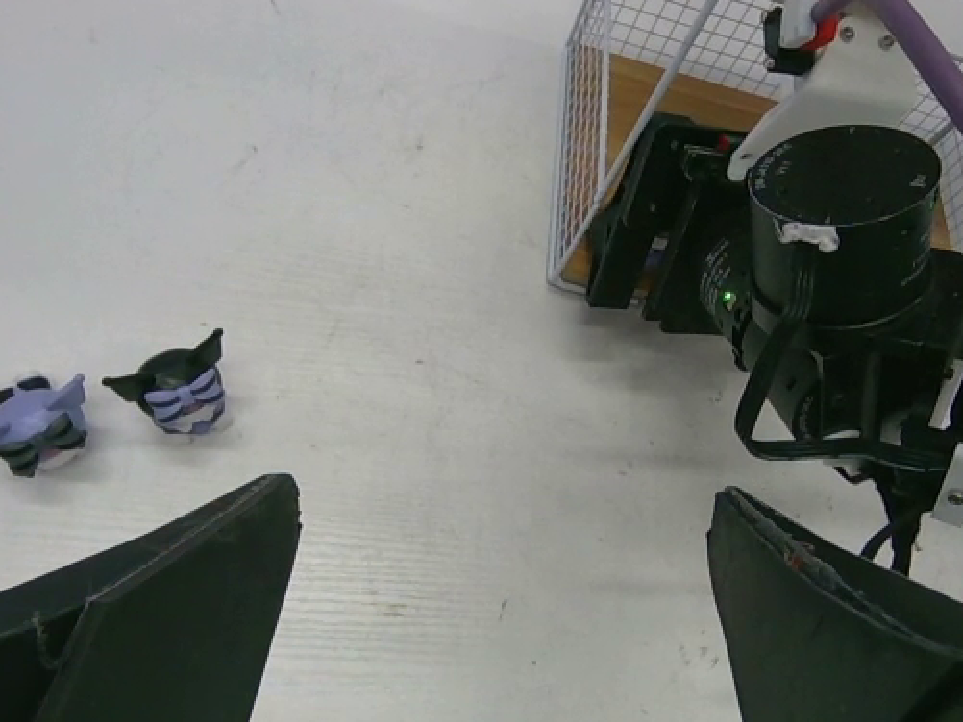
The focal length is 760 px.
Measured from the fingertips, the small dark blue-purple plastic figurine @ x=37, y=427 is 25 cm away.
